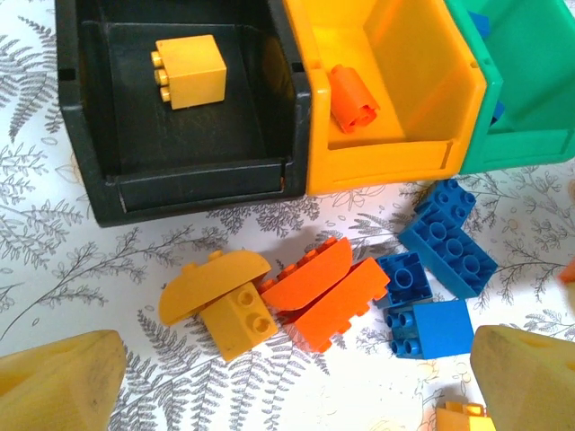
### Where should a robot be, right or left of the black bin near x=90, y=135, to push it away from the side edge of the picture it's nearest?
left

### If you had to point to where the orange-yellow bin near x=377, y=171 is, would you point right or left of centre?
right

